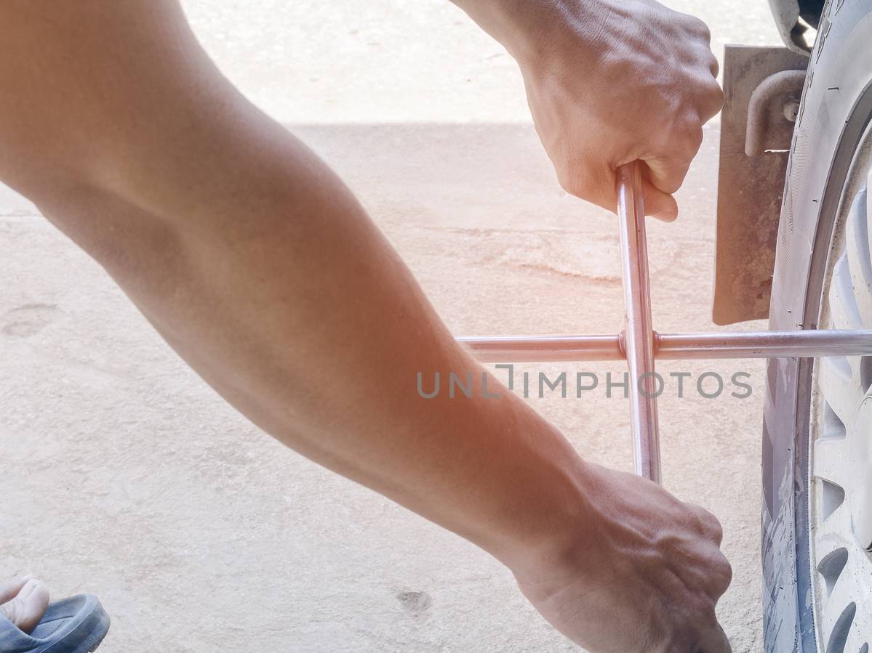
- Does the rusty metal bracket or the wheel hub center cap sit farther from the camera?
- The rusty metal bracket
- What's the span of the rusty metal bracket along its longest direction?
- ~0.8ft
